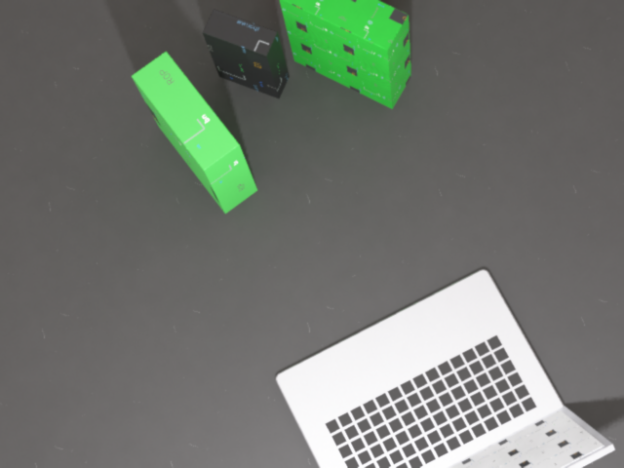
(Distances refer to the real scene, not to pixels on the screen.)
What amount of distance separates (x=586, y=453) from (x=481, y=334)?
0.277 m

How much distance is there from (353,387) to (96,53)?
2.093ft

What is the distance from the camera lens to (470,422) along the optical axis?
1867 millimetres

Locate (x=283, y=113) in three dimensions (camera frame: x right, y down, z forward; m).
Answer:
(-0.042, -0.175, 2.028)

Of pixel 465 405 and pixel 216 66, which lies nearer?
pixel 465 405

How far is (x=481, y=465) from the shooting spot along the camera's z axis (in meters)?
1.800

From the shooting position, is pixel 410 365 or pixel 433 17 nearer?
pixel 410 365

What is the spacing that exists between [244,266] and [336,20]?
0.376 m

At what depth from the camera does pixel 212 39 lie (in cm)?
191.3

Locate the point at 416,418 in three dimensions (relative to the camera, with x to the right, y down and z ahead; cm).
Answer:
(14.1, 24.8, 187.6)

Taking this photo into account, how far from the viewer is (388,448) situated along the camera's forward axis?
1867 millimetres

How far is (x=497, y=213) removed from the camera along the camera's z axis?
1959mm

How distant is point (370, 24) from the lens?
1.826 metres

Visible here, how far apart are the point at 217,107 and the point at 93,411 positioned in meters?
0.474

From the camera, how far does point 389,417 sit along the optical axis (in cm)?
187.8

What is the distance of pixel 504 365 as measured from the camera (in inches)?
74.20

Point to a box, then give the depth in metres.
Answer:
[247, 53], 1.906 metres
